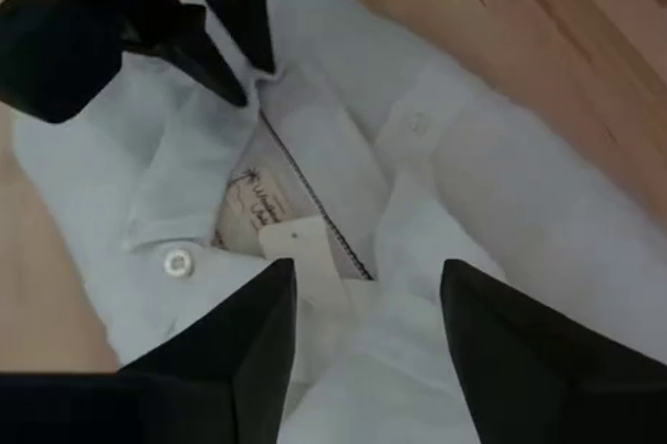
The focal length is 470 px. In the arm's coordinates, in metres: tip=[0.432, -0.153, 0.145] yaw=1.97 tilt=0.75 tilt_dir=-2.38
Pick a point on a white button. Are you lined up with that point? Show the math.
White button: pixel (176, 264)
Where the gripper would land, going straight down: (425, 319)
Offset right in the picture ≈ -0.121 m
Offset up in the picture ≈ 0.029 m
Picture right, in the arm's axes = (cos(yaw), sin(yaw)) = (cos(1.97), sin(1.97)) = (-0.389, 0.921)
Picture up, in the arm's axes = (-sin(yaw), cos(yaw)) = (-0.921, -0.389)
Move = offset right × picture right + offset up × picture up = -0.121 × (-0.389, 0.921) + 0.029 × (-0.921, -0.389) = (0.020, -0.123) m
Goal = tip + move = (0.432, -0.153) + (0.020, -0.123) = (0.452, -0.276) m
Length of the move = √(0.020² + (-0.123)²) = 0.125 m
Lined up (within 0.02 m)? 0.125 ≥ 0.02, so no
